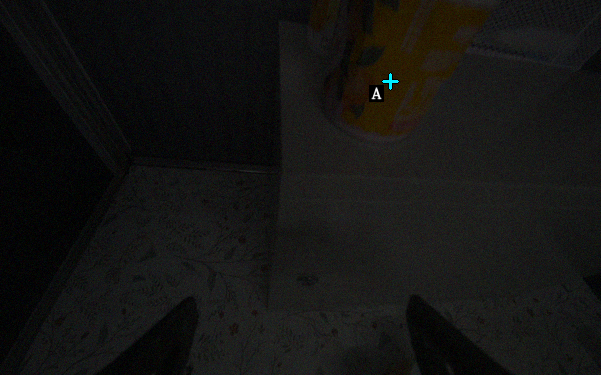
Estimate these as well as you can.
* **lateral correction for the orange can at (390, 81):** Right: 0.043 metres.
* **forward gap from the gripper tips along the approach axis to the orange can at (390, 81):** 0.047 metres.
